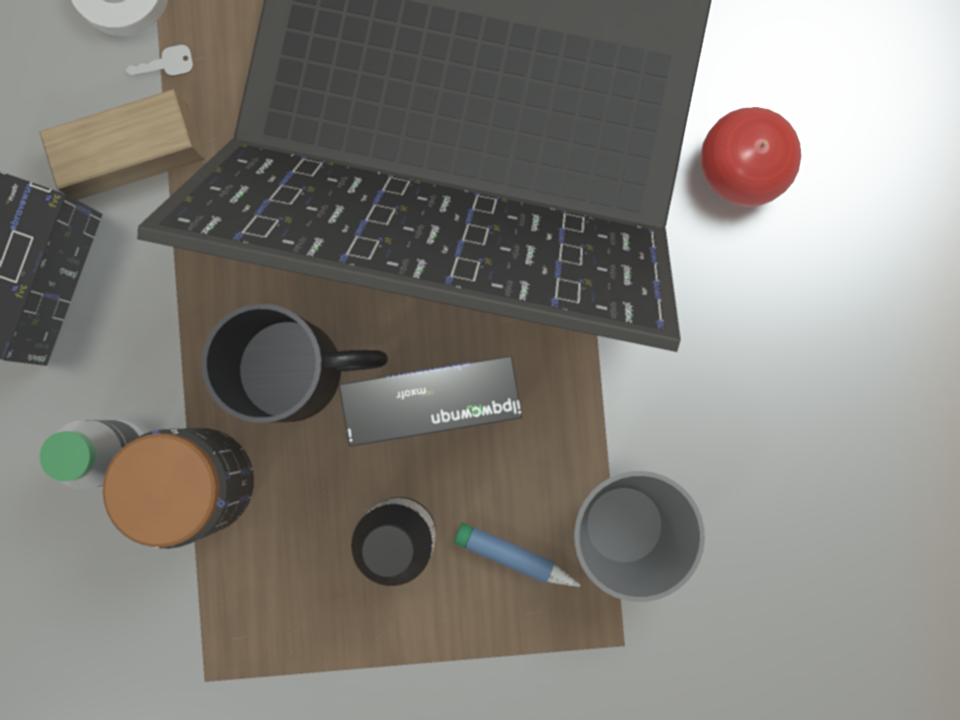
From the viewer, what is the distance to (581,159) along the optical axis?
32.41 inches

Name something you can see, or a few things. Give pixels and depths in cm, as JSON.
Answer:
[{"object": "block", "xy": [122, 145], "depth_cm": 79.3}, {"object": "jar", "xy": [177, 486], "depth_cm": 70.8}]

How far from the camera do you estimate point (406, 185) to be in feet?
2.628

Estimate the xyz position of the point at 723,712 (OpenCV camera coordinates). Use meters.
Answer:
(0.166, 0.240, 0.819)

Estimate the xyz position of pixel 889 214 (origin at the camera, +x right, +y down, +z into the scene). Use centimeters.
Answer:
(28.4, -10.1, 83.5)

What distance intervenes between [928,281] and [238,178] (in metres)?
0.472

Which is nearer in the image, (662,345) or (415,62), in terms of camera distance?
(662,345)

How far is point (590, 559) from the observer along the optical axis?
770mm

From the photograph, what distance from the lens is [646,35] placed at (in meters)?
0.828

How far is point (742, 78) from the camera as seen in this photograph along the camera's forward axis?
840mm

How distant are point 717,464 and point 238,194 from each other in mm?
367

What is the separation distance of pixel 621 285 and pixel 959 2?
0.352 meters

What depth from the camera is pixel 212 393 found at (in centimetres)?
72.0

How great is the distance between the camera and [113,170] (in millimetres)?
793

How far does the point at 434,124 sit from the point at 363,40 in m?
0.076

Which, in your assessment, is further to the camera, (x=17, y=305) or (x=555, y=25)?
(x=555, y=25)

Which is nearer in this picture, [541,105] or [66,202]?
[66,202]

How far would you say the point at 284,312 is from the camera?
722 millimetres
